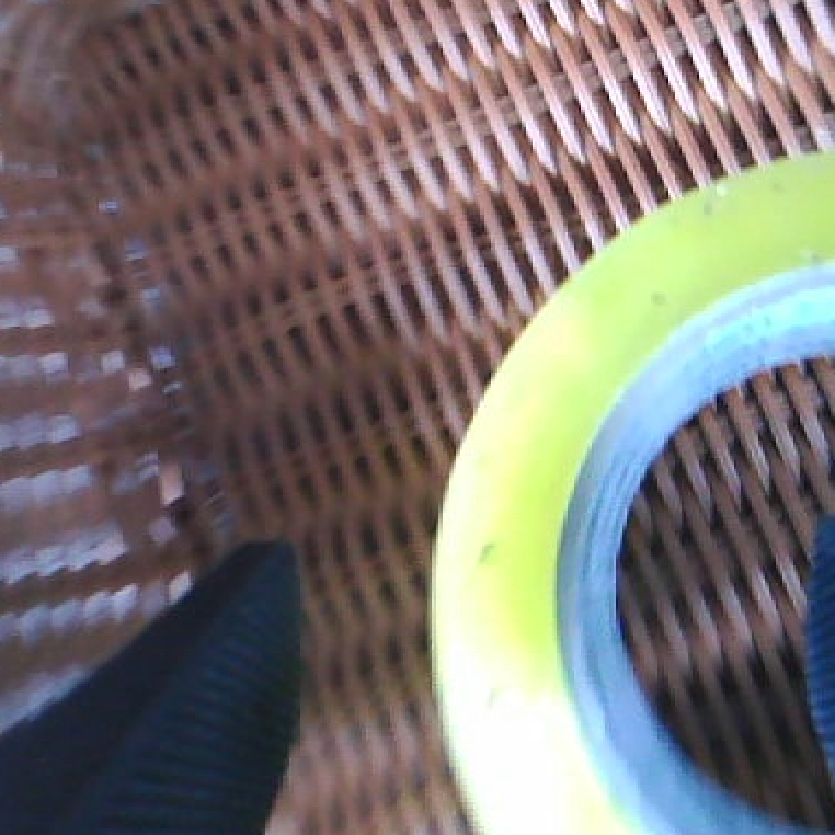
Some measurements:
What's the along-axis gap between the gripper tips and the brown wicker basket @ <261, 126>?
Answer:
0.108 meters forward.
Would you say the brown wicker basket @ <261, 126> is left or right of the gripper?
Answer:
For the brown wicker basket @ <261, 126>, it's left.
